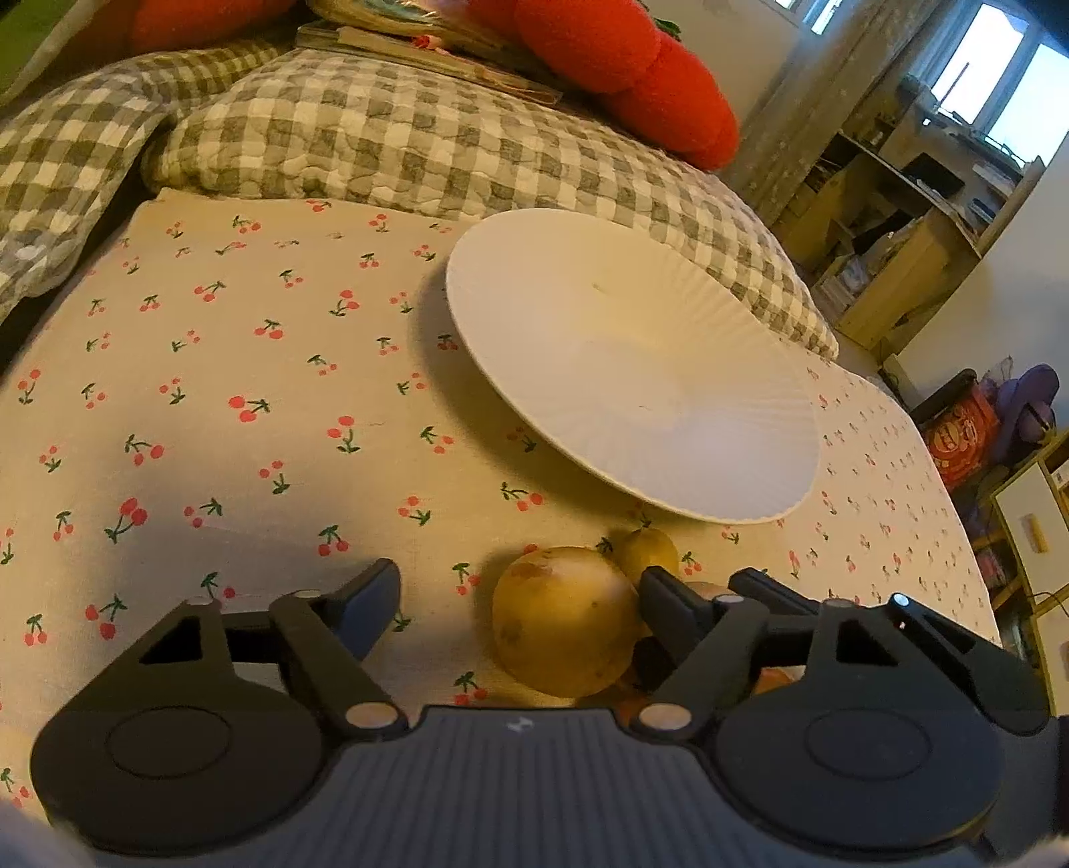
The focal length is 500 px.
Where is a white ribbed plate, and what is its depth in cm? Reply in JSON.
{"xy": [669, 428], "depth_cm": 24.7}
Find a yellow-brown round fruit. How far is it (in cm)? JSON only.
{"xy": [565, 618], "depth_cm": 13.8}
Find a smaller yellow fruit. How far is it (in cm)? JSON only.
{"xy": [647, 548], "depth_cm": 18.3}
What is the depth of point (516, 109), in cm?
31.2
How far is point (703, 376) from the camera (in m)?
0.275
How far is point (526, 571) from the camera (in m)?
0.151
